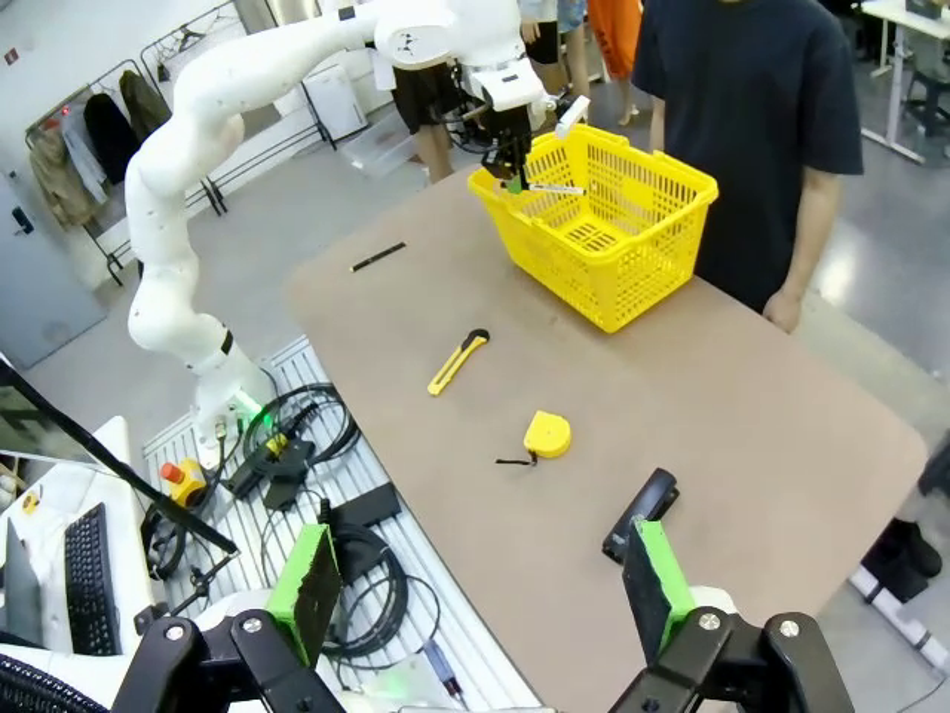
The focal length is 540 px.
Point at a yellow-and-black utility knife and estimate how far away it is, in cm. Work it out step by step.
Location: (457, 361)
Edge pixels: (429, 392), (485, 330)
Span in pixels = √((485 - 429)² + (392 - 330)²) = 84 px
Physical span ≈ 14.0 cm
Distance = focal length × physical span / span in pixels = 540 × 14.0 / 84 = 90.0 cm
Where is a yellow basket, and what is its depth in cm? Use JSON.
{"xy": [653, 253], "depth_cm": 71.7}
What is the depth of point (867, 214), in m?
2.115
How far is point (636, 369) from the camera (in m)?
0.768
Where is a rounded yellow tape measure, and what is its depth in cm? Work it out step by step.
Location: (548, 434)
Edge pixels: (527, 428), (570, 443)
Span in pixels = √((570 - 527)² + (443 - 428)²) = 46 px
Physical span ≈ 6.3 cm
Distance = focal length × physical span / span in pixels = 540 × 6.3 / 46 = 74.0 cm
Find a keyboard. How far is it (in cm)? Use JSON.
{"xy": [89, 571], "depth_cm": 84.7}
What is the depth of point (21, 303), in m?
3.017
